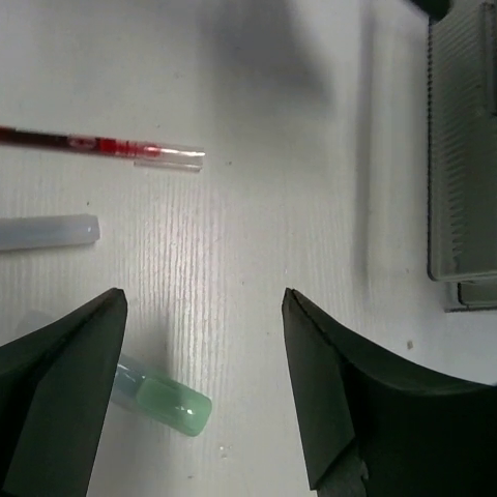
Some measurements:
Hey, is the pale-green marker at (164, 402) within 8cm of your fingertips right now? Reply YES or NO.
NO.

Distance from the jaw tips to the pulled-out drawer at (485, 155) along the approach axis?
137mm.

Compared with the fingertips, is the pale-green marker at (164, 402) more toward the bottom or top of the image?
Bottom.

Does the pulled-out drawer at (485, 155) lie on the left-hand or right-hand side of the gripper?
Right.

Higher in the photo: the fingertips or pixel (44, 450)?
The fingertips.

